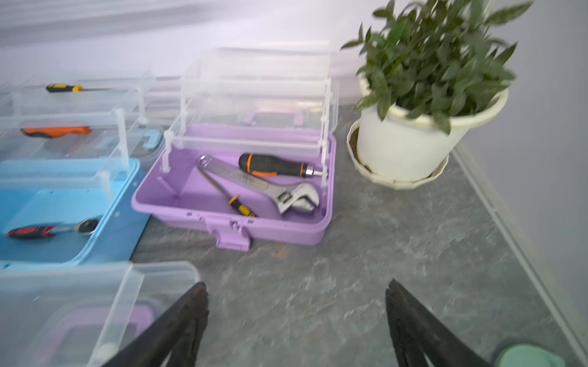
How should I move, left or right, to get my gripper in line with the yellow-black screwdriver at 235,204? left
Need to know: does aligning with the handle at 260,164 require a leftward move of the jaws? yes
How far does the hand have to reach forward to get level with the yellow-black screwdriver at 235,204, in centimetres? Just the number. 21.9
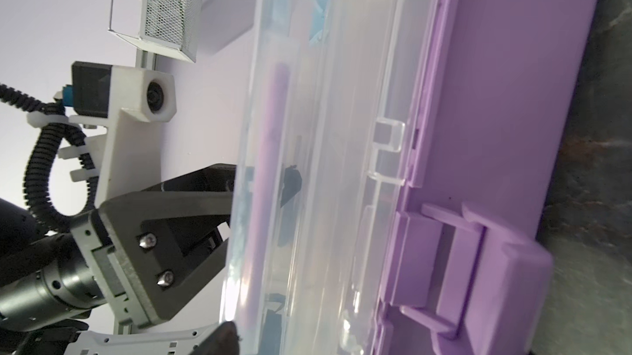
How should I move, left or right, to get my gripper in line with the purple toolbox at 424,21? right
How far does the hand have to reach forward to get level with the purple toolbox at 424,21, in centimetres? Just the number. 3.5
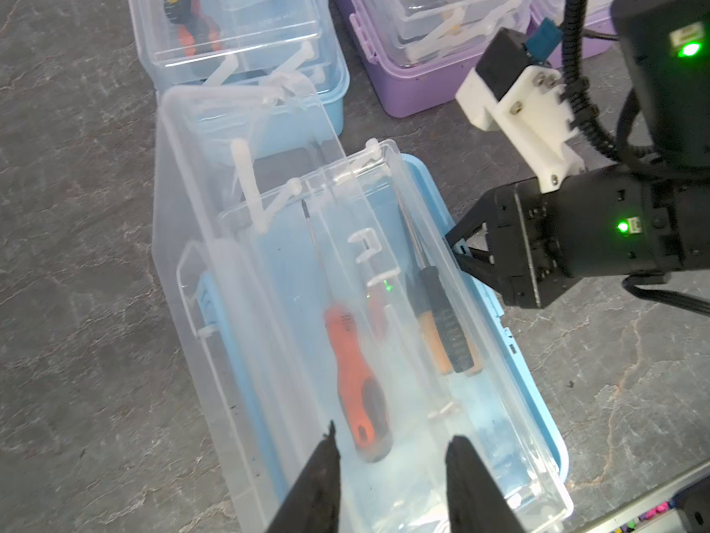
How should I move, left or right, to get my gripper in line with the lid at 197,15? left
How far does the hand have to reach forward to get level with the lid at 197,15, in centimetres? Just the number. 31.0
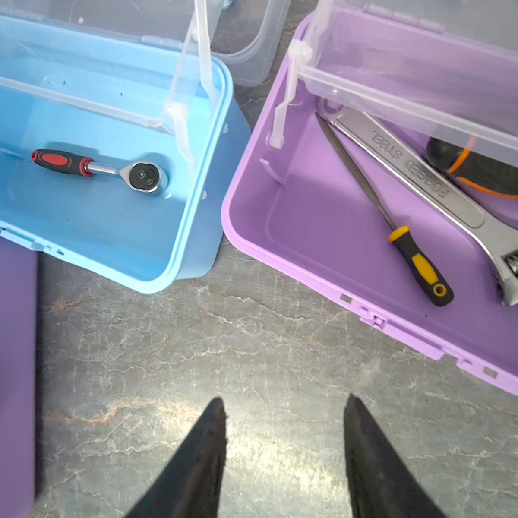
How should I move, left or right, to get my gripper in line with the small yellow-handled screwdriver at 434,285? right
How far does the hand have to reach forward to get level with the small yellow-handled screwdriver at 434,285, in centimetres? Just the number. 11.8
